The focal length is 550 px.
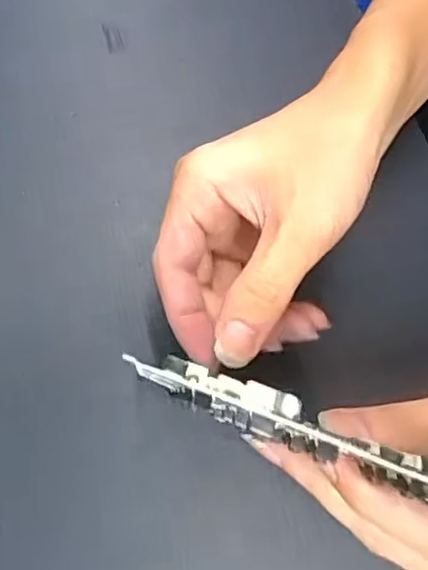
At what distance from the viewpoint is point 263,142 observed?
8.80 inches

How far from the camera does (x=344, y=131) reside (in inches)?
8.83

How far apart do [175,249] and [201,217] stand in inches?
0.67

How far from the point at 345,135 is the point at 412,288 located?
150mm

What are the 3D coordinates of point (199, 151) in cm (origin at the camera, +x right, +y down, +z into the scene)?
(-0.5, -5.6, 22.5)

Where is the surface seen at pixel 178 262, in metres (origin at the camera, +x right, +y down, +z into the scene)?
(-0.015, -0.010, 0.230)

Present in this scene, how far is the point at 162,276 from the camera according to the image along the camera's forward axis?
233 millimetres

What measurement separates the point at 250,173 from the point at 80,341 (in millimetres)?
176

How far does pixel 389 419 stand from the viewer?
237 millimetres

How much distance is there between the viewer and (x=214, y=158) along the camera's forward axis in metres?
0.222

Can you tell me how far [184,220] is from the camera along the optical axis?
0.224 metres

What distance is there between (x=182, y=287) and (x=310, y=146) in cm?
7.7

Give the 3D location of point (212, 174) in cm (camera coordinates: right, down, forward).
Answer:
(0.0, -4.4, 21.9)

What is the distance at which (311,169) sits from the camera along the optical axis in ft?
0.720

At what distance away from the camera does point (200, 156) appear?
22.3 centimetres

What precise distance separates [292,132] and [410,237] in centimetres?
14.8

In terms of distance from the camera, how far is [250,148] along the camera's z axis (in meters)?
0.223
